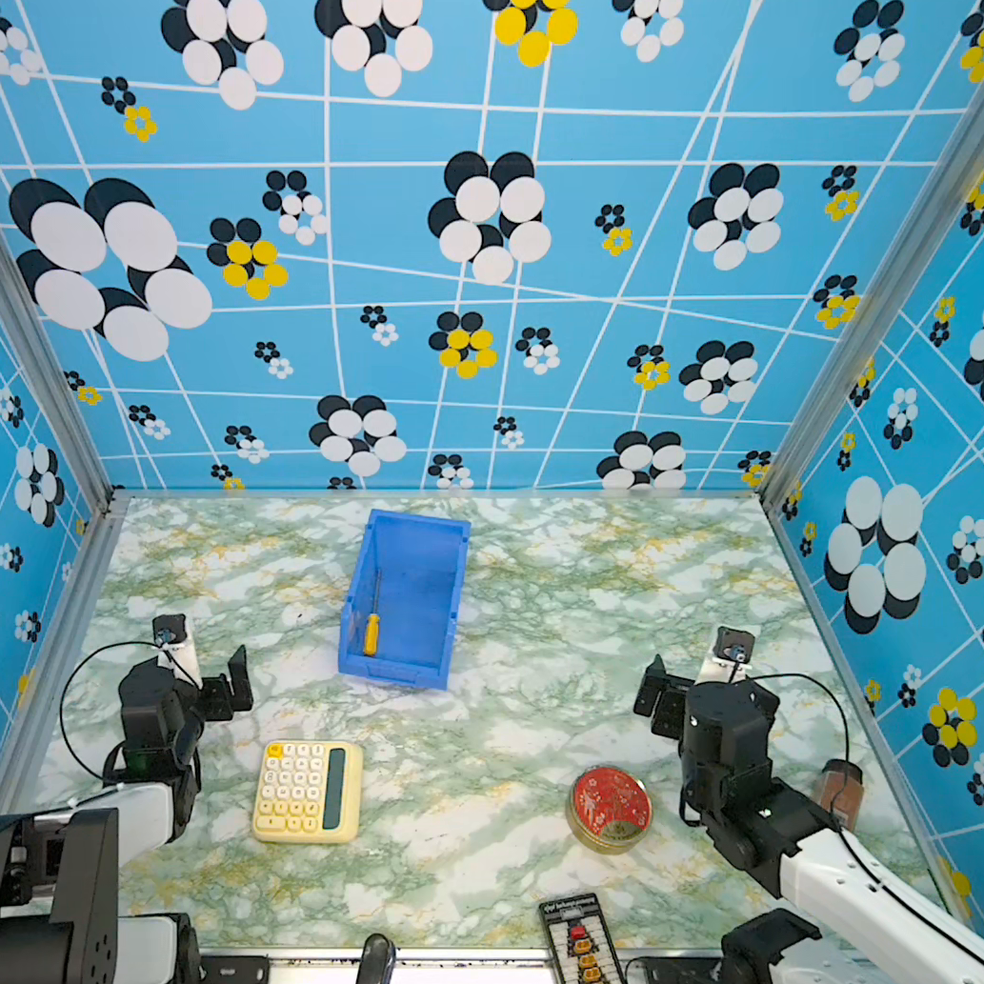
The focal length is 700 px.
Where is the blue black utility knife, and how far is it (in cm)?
(380, 953), 73.2 cm
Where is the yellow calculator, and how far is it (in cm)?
(312, 792), 87.3 cm
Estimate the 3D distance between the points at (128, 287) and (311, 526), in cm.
45.1
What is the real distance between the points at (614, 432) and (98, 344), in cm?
83.3
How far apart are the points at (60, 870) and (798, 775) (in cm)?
86.8
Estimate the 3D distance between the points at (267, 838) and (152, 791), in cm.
25.4
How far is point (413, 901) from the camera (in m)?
0.81
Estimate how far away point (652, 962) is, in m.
0.76
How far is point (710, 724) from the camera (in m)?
0.63
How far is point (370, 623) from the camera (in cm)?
103.7
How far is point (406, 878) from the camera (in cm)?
82.9
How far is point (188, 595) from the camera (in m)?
1.09
